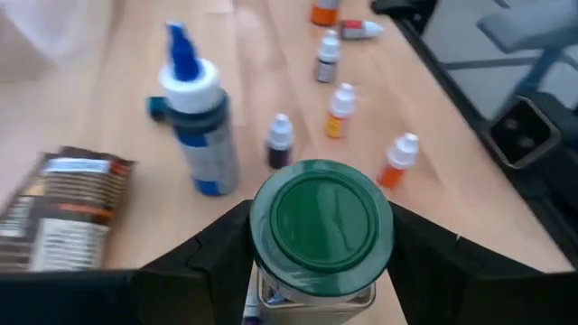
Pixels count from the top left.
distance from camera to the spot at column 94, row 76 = 27.7 cm
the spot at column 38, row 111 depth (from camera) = 24.8 cm
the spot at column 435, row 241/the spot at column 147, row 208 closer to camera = the spot at column 435, row 241
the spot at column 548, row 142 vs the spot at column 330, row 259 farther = the spot at column 548, row 142
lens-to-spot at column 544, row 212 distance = 21.7 cm
